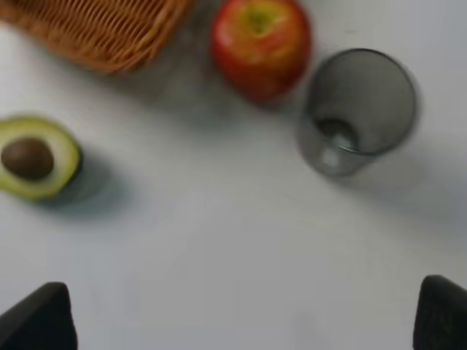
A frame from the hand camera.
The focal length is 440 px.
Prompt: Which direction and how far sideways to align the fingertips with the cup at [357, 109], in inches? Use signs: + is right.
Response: 3.8

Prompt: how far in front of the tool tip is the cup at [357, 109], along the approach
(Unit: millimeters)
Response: 245

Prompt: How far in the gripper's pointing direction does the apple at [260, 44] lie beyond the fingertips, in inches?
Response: 9.0

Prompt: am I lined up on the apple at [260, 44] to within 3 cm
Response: nope

